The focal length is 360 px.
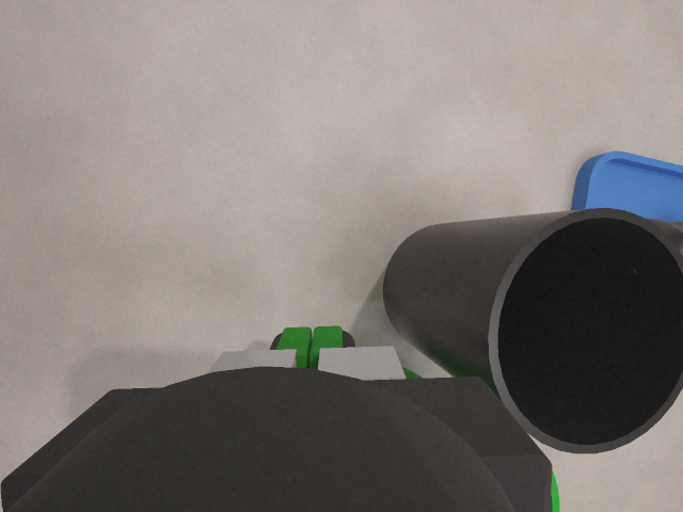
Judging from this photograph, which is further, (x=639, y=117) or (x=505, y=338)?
(x=639, y=117)

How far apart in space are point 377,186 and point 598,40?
17.0 centimetres

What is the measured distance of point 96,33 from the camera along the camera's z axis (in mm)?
169

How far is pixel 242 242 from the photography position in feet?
0.610

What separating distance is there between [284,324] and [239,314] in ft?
0.079

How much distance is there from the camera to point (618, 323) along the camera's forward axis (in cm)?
14.1

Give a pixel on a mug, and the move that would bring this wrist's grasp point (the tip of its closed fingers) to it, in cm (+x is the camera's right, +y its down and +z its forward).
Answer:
(556, 317), offset (11.4, -0.7, 3.7)

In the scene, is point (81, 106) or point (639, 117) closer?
point (81, 106)

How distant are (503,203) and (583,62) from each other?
102mm

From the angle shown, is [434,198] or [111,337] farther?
[434,198]

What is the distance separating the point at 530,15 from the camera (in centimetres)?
21.1

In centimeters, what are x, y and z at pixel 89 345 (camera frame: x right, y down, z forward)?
(-12.4, 4.4, 17.4)

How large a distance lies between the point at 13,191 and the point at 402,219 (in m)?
0.191

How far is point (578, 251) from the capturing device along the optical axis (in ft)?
0.486

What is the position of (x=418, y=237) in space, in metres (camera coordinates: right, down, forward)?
(0.041, -0.010, 0.187)

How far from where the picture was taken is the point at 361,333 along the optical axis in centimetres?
20.0

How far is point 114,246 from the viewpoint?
0.175 meters

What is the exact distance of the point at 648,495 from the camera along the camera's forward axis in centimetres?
24.4
